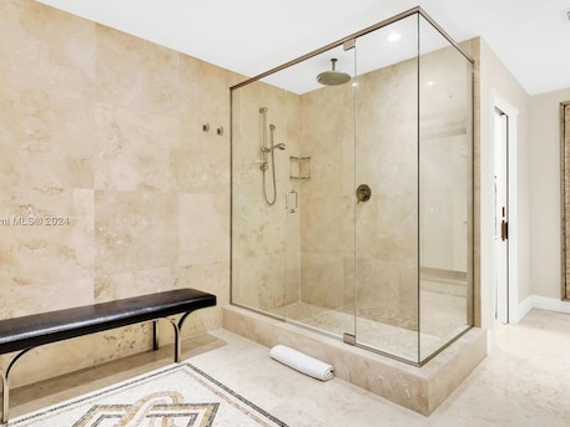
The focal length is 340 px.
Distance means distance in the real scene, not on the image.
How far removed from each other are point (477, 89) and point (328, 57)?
1.25 metres

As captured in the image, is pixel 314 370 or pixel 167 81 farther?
pixel 167 81

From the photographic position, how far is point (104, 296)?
2.72 metres

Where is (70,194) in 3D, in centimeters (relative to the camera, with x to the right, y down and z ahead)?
(-154, -13, 258)

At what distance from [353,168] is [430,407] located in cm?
209

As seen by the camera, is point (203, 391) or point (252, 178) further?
point (252, 178)

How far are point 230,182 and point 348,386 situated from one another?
2228mm

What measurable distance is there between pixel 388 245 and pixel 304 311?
1.02m

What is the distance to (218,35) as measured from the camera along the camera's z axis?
2.86m

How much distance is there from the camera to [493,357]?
2.59 meters

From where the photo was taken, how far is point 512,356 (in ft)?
8.53

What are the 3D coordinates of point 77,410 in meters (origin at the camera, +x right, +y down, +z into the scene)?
(-1.20, 1.16, 2.05)

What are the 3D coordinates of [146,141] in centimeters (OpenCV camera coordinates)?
(-115, -60, 294)

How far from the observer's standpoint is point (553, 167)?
3735 mm

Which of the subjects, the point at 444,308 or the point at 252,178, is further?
the point at 252,178

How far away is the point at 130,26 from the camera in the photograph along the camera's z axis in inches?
109

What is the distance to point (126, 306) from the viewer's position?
2515 mm

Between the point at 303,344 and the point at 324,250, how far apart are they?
1.18 metres

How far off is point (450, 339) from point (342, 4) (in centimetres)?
251

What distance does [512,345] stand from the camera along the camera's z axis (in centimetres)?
282

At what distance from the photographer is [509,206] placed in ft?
11.1

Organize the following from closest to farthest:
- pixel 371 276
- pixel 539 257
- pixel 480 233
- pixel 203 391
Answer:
pixel 203 391 < pixel 480 233 < pixel 371 276 < pixel 539 257

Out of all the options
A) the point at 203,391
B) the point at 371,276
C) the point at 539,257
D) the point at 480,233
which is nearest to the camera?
the point at 203,391
